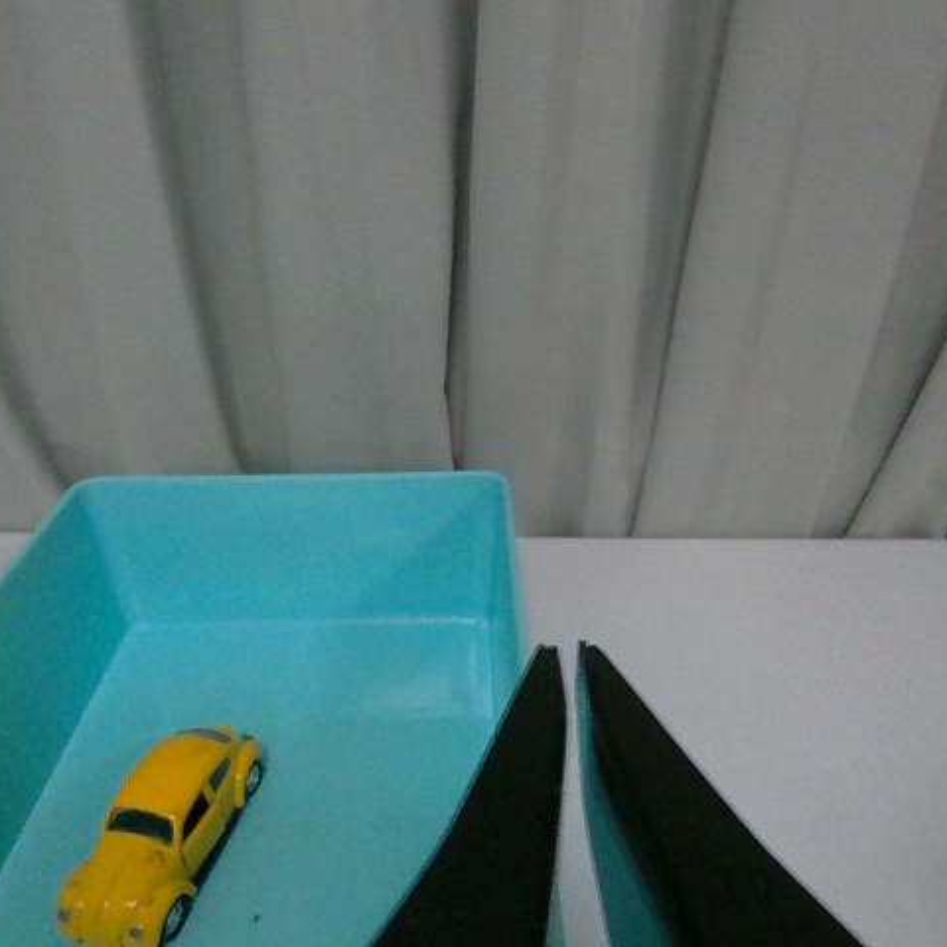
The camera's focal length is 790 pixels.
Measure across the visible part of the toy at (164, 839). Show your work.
Real span ≈ 4.5 cm
Edges: (110, 810), (205, 861)
Span in pixels = √((205 - 110)² + (861 - 810)²) = 108 px
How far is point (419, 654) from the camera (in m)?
0.462
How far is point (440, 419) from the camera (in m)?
0.496
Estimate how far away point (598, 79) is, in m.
0.394
